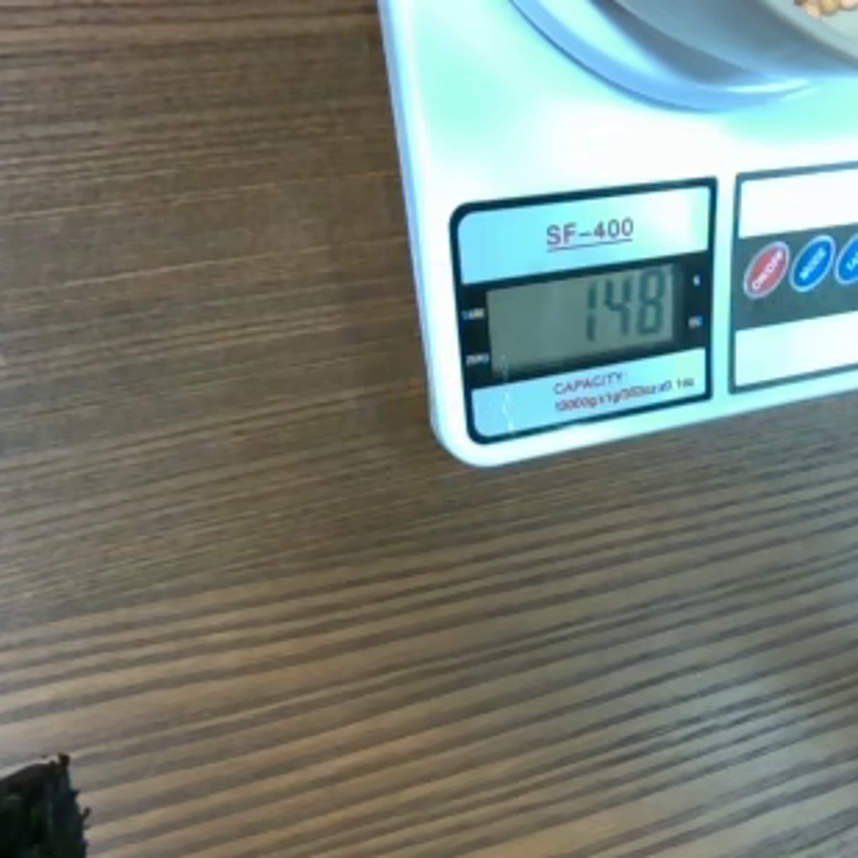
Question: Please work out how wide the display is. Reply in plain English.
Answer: About 1.8 centimeters, judging by the image.

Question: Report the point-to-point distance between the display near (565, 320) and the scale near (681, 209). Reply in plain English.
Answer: Close to 3.9 centimeters.

